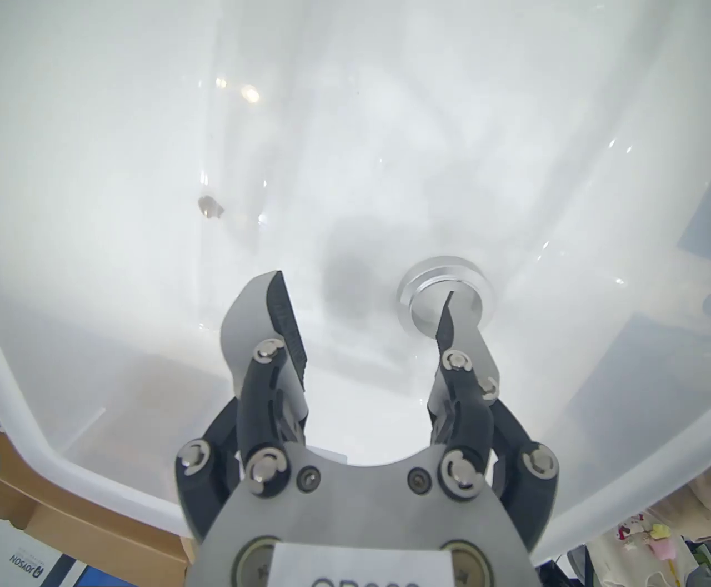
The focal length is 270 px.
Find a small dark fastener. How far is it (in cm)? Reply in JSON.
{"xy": [210, 206], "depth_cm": 13.3}
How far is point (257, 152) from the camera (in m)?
0.12
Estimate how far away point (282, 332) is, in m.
0.10
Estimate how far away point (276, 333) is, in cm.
9.6
